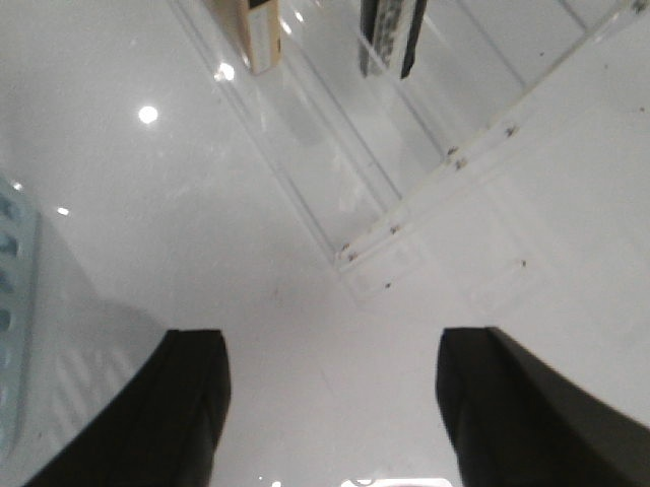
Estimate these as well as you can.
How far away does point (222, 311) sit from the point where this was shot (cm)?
31 cm.
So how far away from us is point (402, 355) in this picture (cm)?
31 cm.
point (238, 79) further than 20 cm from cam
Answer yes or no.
Yes.
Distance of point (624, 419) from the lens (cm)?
8 cm.
